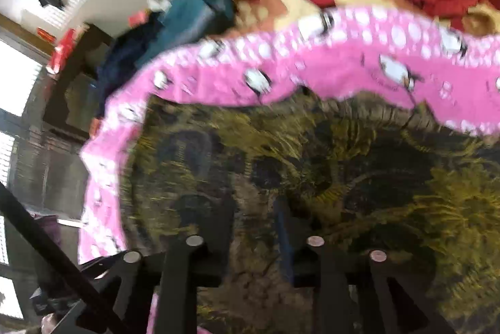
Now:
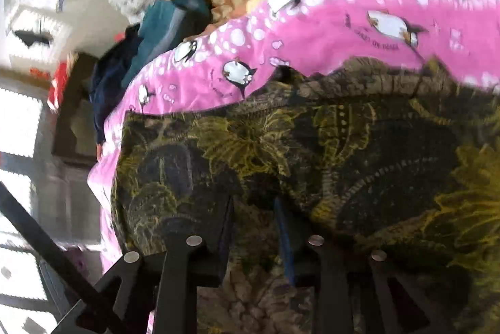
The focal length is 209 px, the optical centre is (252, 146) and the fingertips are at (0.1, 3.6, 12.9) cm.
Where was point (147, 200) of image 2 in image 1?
[163, 177]
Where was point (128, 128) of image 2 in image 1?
[150, 109]
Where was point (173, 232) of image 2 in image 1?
[190, 208]
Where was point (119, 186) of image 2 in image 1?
[134, 161]
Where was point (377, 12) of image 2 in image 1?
[387, 57]
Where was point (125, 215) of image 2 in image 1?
[136, 190]
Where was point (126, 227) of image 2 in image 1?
[135, 201]
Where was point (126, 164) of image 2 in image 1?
[143, 143]
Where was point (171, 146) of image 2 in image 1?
[191, 132]
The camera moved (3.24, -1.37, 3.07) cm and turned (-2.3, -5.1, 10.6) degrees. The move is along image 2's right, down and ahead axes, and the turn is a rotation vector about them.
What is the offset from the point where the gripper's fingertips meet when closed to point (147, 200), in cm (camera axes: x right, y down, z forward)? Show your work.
Match in image 1: (163, 177)
Lens distortion: too large to triangulate
Depth by eye ≈ 16.1 cm
Right of the camera ≈ -9.2 cm
Down from the camera ≈ 4.7 cm
Offset = (right, down, depth) − fingertips = (-9.2, 4.7, 16.1) − (0.1, 3.6, 12.9) = (-9.3, 1.1, 3.2) cm
Between the fingers? no
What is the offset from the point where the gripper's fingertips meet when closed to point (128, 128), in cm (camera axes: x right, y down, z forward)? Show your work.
Match in image 1: (150, 109)
Lens distortion: too large to triangulate
Depth by eye ≈ 20.7 cm
Right of the camera ≈ -14.2 cm
Down from the camera ≈ -2.0 cm
Offset = (right, down, depth) − fingertips = (-14.2, -2.0, 20.7) − (0.1, 3.6, 12.9) = (-14.3, -5.6, 7.8) cm
Between the fingers? no
